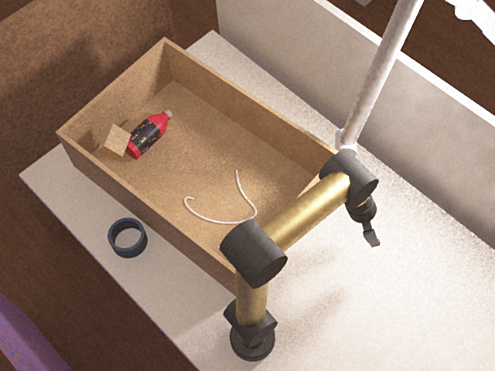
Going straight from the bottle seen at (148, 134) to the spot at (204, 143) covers 16 cm.
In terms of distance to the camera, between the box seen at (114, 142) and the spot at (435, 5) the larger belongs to the spot at (435, 5).
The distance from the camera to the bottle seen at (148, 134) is 175 cm.
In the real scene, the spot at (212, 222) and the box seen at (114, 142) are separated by 33 cm, point to point.
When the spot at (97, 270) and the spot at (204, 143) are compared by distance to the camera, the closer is the spot at (204, 143).
